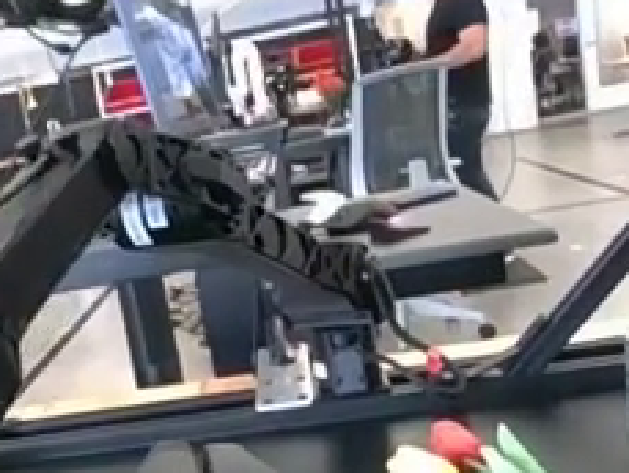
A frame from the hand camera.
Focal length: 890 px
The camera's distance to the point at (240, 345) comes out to 1.163 m.
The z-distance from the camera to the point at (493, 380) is 0.774 m.
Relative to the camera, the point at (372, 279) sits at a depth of 0.792 m.
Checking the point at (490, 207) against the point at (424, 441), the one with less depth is the point at (424, 441).
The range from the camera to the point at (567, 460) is 0.649 m.
